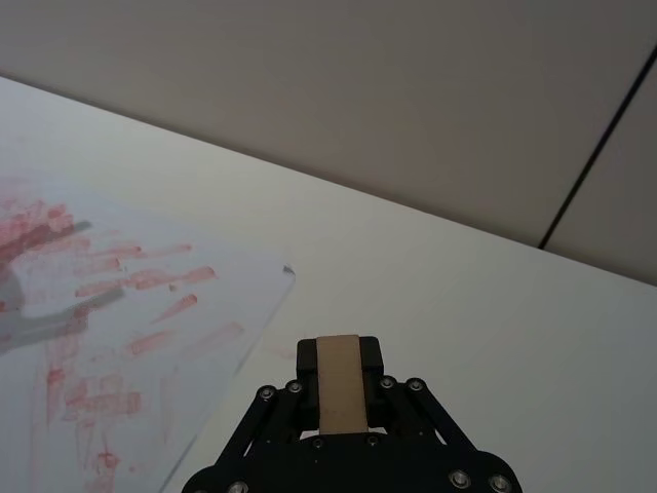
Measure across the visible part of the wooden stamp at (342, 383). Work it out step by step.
Physical size ≈ 1.6 cm
Opposite edges: (318, 385), (362, 383)
Apparent size = √((362 - 318)² + (385 - 383)²) = 44 px
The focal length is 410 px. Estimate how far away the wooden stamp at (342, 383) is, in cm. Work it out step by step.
Distance = focal length × physical size / apparent size = 410 × 1.6 / 44 = 14.9 cm
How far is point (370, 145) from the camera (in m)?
0.386
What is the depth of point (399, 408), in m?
0.130
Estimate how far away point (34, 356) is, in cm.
24.6
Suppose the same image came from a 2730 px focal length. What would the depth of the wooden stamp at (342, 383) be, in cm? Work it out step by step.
Distance = focal length × physical size / apparent size = 2730 × 1.6 / 44 = 99.3 cm
